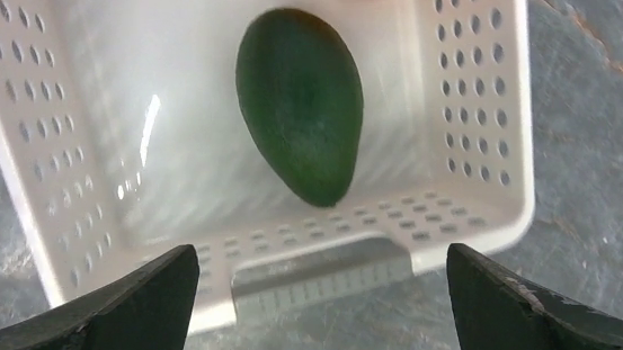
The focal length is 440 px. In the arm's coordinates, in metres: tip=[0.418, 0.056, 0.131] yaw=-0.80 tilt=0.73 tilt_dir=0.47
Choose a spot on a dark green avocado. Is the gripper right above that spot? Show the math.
Dark green avocado: pixel (300, 102)
Spot straight below the gripper: (271, 195)
Error right in the picture ≈ 0.005 m
Error up in the picture ≈ 0.051 m
Picture right, in the arm's axes = (cos(yaw), sin(yaw)) = (cos(-0.80), sin(-0.80)) = (0.697, -0.717)
Picture up, in the arm's axes = (-sin(yaw), cos(yaw)) = (0.717, 0.697)
Move = error right · picture right + error up · picture up = 0.005 · (0.697, -0.717) + 0.051 · (0.717, 0.697) = (0.040, 0.032) m
Goal = tip + move = (0.418, 0.056) + (0.040, 0.032) = (0.458, 0.088) m
Length of the move = √(0.040² + 0.032²) = 0.051 m
Lined up (within 0.02 m)? 0.051 ≥ 0.02, so no
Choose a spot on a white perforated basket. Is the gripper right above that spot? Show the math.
White perforated basket: pixel (473, 97)
Spot straight below the gripper: (271, 195)
Error right in the picture ≈ 0.098 m
Error up in the picture ≈ 0.054 m
Picture right, in the arm's axes = (cos(yaw), sin(yaw)) = (cos(-0.80), sin(-0.80)) = (0.697, -0.717)
Picture up, in the arm's axes = (-sin(yaw), cos(yaw)) = (0.717, 0.697)
Move = error right · picture right + error up · picture up = 0.098 · (0.697, -0.717) + 0.054 · (0.717, 0.697) = (0.107, -0.033) m
Goal = tip + move = (0.418, 0.056) + (0.107, -0.033) = (0.525, 0.023) m
Length of the move = √(0.107² + (-0.033)²) = 0.112 m
Lined up (within 0.02 m)? 0.112 ≥ 0.02, so no
